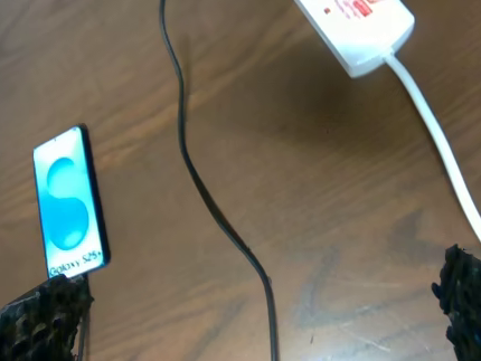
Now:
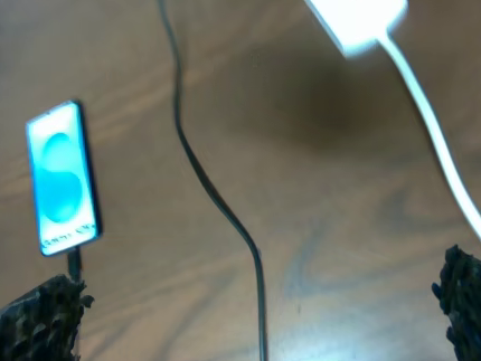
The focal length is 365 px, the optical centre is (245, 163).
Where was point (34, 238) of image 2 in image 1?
[41, 267]
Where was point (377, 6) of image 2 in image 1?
[384, 26]
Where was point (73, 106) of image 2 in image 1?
[77, 131]
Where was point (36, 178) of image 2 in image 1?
[42, 204]
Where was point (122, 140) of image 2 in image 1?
[127, 164]
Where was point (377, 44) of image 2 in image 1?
[384, 63]
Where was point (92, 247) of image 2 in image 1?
[99, 275]
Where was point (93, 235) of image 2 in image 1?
[100, 262]
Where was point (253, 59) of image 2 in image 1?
[257, 81]
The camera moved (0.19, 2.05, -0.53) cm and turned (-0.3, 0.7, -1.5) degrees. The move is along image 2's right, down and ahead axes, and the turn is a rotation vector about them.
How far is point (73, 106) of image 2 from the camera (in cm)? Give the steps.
In image 1: (77, 131)
Lens distortion: small
Without the rotation = (77, 131) rotated by (0.3, -0.7, 1.5) degrees = (72, 124)
Shift in y = 124 - 106 = 18 px
Pixels from centre = 124 - 163 = -39 px
Depth = (focal length * move down - pixels from centre * move ahead) / shift = (365 * 2.05 - (-39) * (-0.53)) / 18 = (748.25 - 20.67) / 18 = 727.58 / 18 = 40.4 cm
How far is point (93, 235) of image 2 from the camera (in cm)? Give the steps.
In image 1: (100, 262)
Lens distortion: small
Without the rotation = (100, 262) rotated by (0.3, -0.7, 1.5) degrees = (92, 257)
Shift in y = 257 - 235 = 22 px
Pixels from centre = 257 - 163 = 94 px
Depth = (focal length * move down - pixels from centre * move ahead) / shift = (365 * 2.05 - 94 * (-0.53)) / 22 = (748.25 - (-49.82)) / 22 = 798.07 / 22 = 36.3 cm
